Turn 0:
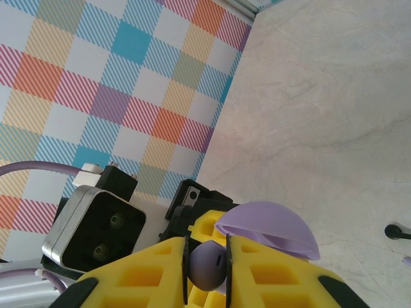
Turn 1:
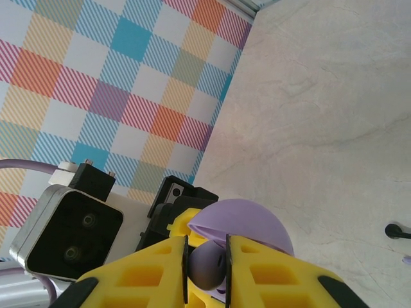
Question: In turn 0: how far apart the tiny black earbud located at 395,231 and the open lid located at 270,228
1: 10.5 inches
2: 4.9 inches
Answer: 1: 10.5 inches

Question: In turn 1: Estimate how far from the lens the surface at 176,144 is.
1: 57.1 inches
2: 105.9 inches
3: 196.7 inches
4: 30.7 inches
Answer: 4: 30.7 inches

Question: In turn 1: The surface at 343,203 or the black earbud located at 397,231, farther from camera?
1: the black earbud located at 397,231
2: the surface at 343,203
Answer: 2: the surface at 343,203

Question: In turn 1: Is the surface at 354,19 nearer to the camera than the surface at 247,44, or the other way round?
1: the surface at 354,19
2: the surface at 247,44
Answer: 1: the surface at 354,19

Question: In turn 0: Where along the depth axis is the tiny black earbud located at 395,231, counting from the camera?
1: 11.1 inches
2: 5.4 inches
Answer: 1: 11.1 inches

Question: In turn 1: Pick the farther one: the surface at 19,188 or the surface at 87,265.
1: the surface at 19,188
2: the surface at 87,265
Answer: 1: the surface at 19,188

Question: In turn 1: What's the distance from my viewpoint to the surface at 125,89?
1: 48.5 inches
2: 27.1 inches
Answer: 2: 27.1 inches

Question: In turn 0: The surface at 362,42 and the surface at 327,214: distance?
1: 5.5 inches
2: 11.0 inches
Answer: 2: 11.0 inches

